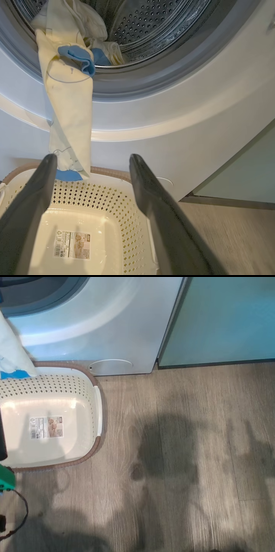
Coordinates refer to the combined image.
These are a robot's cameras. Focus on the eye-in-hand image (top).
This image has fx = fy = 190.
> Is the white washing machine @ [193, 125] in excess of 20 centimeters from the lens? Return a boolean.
True
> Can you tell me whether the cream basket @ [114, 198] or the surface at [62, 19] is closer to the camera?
The surface at [62, 19]
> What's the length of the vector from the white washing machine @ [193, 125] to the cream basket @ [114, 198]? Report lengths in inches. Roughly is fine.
9 inches
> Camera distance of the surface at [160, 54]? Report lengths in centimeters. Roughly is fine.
30 centimeters
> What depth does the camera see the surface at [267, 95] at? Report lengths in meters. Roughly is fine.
0.30 meters
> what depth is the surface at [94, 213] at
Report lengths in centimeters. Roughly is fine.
46 centimeters
